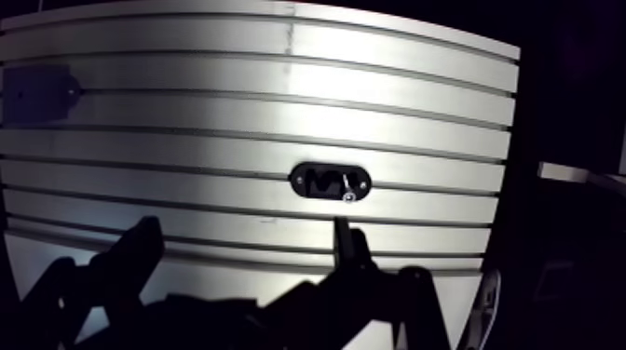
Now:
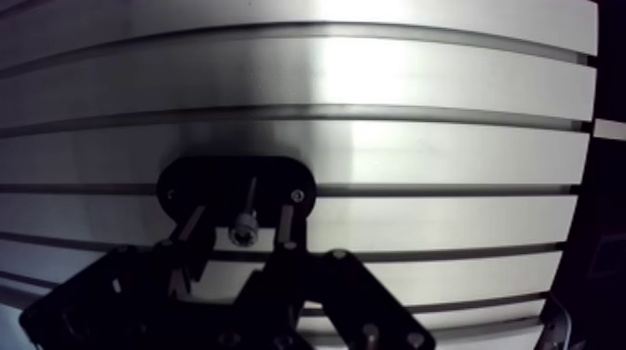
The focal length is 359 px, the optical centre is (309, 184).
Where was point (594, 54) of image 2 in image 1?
[510, 125]
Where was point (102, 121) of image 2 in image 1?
[256, 135]
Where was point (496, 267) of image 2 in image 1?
[453, 233]
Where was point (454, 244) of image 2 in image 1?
[431, 217]
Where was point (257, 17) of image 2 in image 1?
[354, 98]
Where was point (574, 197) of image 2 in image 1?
[496, 199]
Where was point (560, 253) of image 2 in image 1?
[489, 230]
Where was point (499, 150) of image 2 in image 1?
[455, 171]
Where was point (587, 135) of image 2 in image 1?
[503, 166]
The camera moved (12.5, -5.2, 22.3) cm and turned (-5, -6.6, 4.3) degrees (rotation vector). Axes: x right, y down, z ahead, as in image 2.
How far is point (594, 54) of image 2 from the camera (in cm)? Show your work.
In image 1: (510, 125)
Lens distortion: too large to triangulate
Depth ≈ 18.5 cm
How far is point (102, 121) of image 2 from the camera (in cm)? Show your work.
In image 1: (256, 135)
Lens distortion: too large to triangulate
Depth ≈ 22.0 cm
